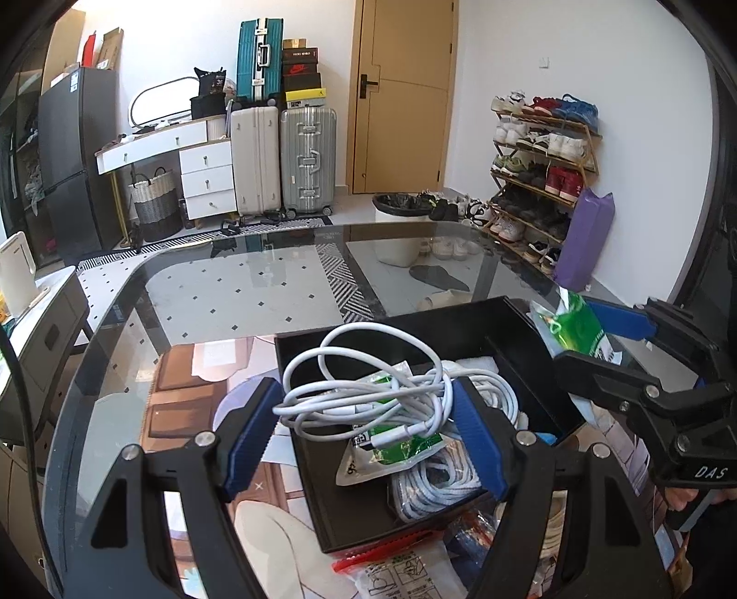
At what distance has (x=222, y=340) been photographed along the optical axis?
249mm

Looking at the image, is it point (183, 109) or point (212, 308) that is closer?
point (212, 308)

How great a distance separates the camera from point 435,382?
115 mm

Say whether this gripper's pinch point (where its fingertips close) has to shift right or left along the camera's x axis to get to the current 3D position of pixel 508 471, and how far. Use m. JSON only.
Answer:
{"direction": "right", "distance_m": 0.039}

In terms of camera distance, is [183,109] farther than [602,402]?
Yes

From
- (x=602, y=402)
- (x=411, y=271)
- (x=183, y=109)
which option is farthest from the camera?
(x=183, y=109)

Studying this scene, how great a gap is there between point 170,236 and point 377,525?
2.041 metres

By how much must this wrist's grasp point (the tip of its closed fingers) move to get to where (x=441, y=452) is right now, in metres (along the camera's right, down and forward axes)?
(0.044, 0.053, 0.019)

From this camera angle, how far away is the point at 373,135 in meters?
2.006

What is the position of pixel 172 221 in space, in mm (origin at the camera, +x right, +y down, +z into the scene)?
(-1320, -572, 1525)

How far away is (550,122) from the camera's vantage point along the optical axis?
1.019 m

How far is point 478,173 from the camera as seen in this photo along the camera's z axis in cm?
199.5

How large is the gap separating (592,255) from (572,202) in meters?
0.297

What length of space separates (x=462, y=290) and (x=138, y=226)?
2.148 m

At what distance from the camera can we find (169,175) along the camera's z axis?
1.397 m

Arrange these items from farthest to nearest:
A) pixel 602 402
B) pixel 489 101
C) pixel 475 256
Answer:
pixel 489 101
pixel 475 256
pixel 602 402

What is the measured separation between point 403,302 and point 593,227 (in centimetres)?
126.6

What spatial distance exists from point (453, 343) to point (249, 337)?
0.186m

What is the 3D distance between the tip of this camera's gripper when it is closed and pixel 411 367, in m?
0.084

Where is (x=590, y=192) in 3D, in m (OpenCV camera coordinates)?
(1.062, -0.543, 0.955)

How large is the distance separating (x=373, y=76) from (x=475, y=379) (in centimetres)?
239.9

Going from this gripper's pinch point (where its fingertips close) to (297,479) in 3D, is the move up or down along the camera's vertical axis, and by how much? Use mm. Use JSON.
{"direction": "down", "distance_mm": 76}

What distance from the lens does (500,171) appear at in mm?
1459

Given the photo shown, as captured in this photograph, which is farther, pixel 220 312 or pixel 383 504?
pixel 220 312

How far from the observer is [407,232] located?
1.698ft

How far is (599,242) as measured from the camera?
3.512ft

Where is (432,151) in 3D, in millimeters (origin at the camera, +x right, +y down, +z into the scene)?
(584, -1393, 2237)
